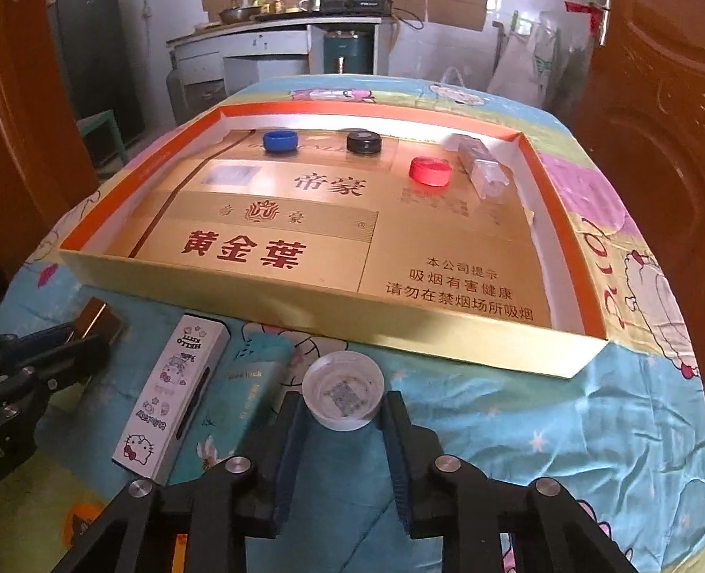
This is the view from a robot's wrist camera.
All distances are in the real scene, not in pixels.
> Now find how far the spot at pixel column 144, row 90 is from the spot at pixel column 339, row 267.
The vector from the spot at pixel column 339, row 267 to the spot at pixel column 144, row 90 has a length of 296 cm.
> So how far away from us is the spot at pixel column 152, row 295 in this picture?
The spot at pixel column 152, row 295 lies at roughly 15 cm from the camera.
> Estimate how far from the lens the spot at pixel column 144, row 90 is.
The distance from the camera to the spot at pixel column 144, row 90 comes out to 198 cm.
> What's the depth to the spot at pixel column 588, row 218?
Relative to the camera, the spot at pixel column 588, row 218 sits at a depth of 23 cm.
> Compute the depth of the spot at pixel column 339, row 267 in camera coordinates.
From the viewpoint of this photo, the spot at pixel column 339, row 267 is 17 cm away.
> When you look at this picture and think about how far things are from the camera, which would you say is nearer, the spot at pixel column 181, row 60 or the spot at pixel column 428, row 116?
Between the spot at pixel column 181, row 60 and the spot at pixel column 428, row 116, the one more in the foreground is the spot at pixel column 428, row 116.
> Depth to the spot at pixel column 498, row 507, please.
The distance between the lens and the spot at pixel column 498, row 507 is 6 cm.
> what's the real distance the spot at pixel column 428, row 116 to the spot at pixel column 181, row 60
The real-world distance between the spot at pixel column 428, row 116 and the spot at pixel column 181, row 60 is approximately 195 cm.
